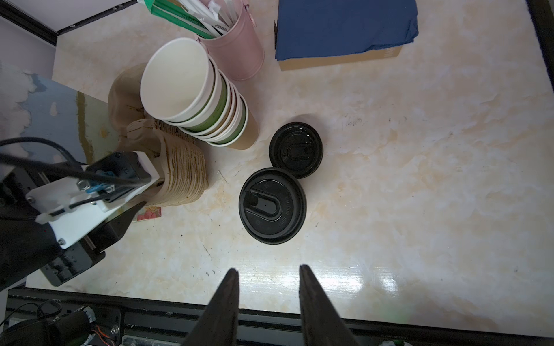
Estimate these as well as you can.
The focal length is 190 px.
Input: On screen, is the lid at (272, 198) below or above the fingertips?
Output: Above.
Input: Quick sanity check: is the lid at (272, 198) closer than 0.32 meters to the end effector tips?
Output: Yes.
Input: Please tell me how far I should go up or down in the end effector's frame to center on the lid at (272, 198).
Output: 0.051 meters down.
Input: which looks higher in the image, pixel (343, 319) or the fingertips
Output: The fingertips.
